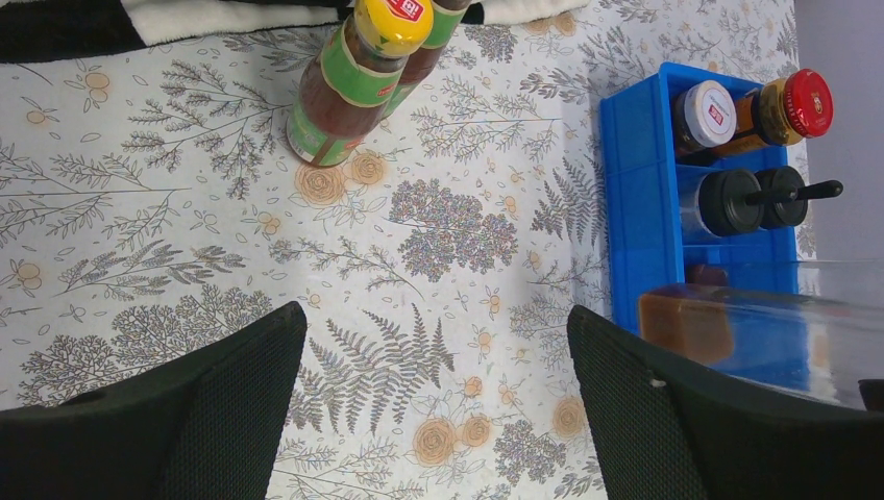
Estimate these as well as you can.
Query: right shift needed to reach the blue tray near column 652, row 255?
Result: Yes.
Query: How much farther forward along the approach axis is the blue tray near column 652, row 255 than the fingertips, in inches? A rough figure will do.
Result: Around 8 in to go.
